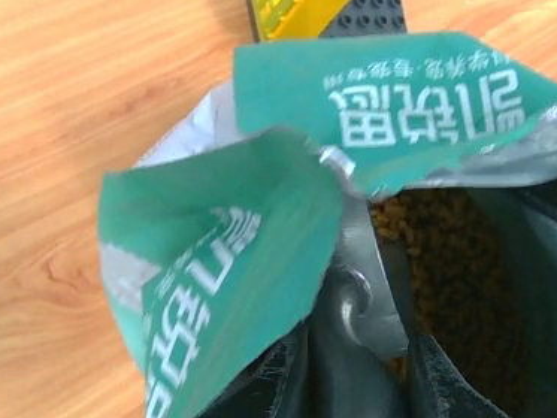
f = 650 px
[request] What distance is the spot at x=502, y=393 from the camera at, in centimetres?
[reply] 16.2 cm
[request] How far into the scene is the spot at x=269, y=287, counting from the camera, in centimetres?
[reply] 11.6 cm
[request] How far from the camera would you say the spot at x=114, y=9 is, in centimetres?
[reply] 45.5 cm
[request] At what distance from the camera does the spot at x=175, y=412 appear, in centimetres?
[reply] 13.1 cm
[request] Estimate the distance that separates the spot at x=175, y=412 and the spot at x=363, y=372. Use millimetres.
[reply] 40 mm
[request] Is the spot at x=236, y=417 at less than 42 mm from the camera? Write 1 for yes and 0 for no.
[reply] 0
